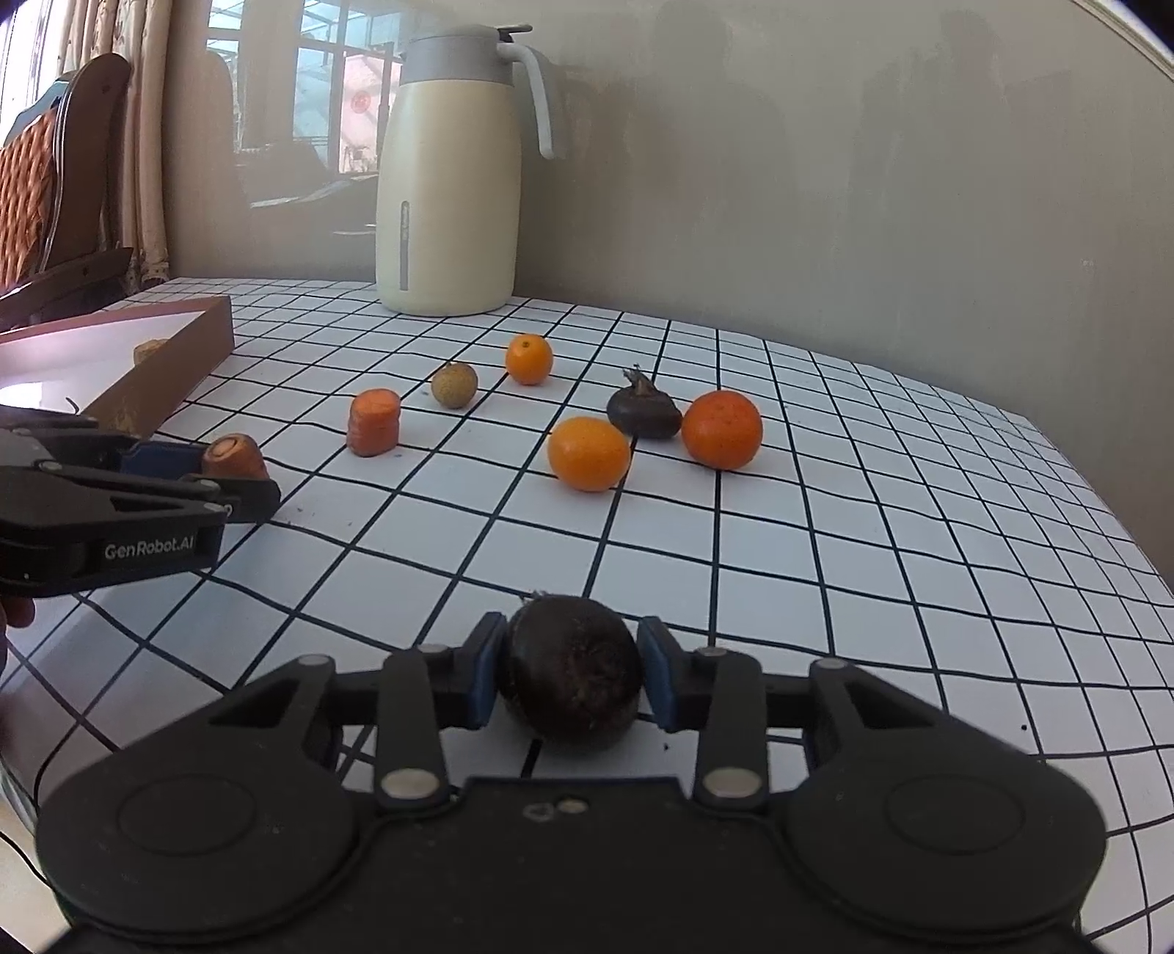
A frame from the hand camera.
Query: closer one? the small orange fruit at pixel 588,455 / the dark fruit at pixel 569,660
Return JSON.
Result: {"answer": "dark fruit"}
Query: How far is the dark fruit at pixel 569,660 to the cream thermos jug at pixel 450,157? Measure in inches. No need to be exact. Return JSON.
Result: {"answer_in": 17}
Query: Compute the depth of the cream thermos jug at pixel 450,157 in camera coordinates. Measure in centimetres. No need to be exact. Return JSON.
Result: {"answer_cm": 38}
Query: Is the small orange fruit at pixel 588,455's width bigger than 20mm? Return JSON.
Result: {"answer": true}
